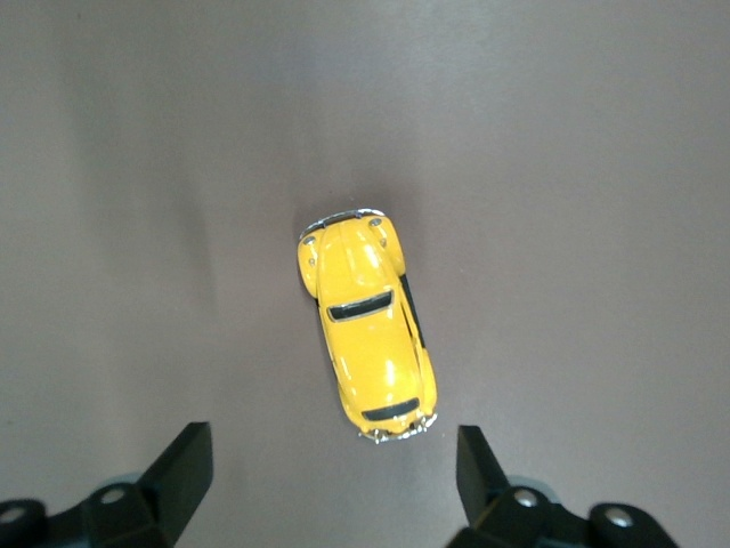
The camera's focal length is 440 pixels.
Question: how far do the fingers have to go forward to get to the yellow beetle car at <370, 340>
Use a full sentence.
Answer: Looking down the gripper's axis, the fingertips are behind the yellow beetle car at <370, 340> by 3.0 cm.

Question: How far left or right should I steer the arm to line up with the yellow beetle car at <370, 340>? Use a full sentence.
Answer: The lateral move that lines the hand up with the yellow beetle car at <370, 340> is 1.2 cm to the right.

